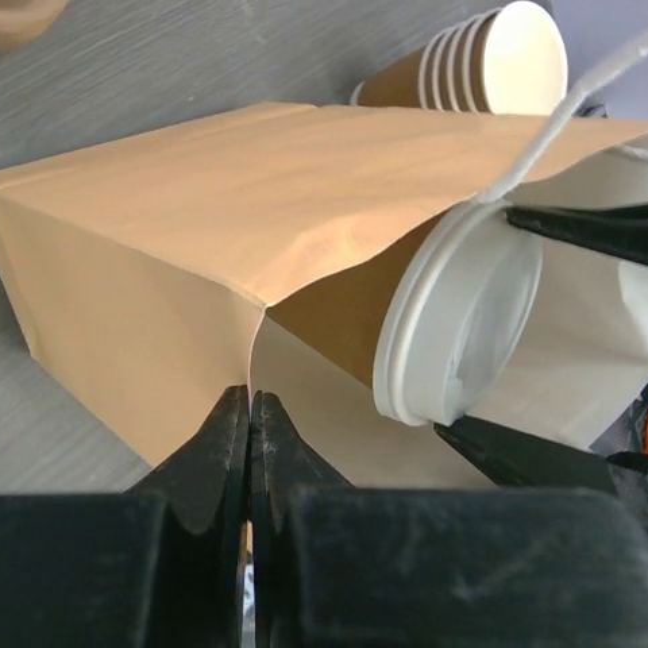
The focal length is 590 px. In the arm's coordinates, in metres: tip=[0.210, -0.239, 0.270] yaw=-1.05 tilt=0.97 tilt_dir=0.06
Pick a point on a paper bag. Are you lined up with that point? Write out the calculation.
Paper bag: at (239, 212)
Going straight down, the gripper lands at: (29, 343)
Gap right in the picture ≈ 0.012 m
Gap up in the picture ≈ 0.051 m
Picture right, in the arm's axes = (cos(yaw), sin(yaw)) = (cos(-1.05), sin(-1.05)) = (0.498, -0.867)
Picture up, in the arm's axes = (-sin(yaw), cos(yaw)) = (0.867, 0.498)
Move = gap right · picture right + gap up · picture up = 0.012 · (0.498, -0.867) + 0.051 · (0.867, 0.498) = (0.050, 0.015) m
Goal = tip + move = (0.210, -0.239) + (0.050, 0.015) = (0.260, -0.224) m
Distance to move = √(0.050² + 0.015²) = 0.052 m
Lined up (within 0.02 m)? 0.052 ≥ 0.02, so no
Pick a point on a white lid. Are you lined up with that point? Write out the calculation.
White lid: at (466, 289)
Going straight down, the gripper lands at: (29, 343)
Gap right in the picture ≈ 0.081 m
Gap up in the picture ≈ 0.029 m
Picture right, in the arm's axes = (cos(yaw), sin(yaw)) = (cos(-1.05), sin(-1.05)) = (0.498, -0.867)
Picture up, in the arm's axes = (-sin(yaw), cos(yaw)) = (0.867, 0.498)
Move = gap right · picture right + gap up · picture up = 0.081 · (0.498, -0.867) + 0.029 · (0.867, 0.498) = (0.065, -0.056) m
Goal = tip + move = (0.210, -0.239) + (0.065, -0.056) = (0.275, -0.295) m
Distance to move = √(0.065² + (-0.056)²) = 0.086 m
Lined up (within 0.02 m)? 0.086 ≥ 0.02, so no
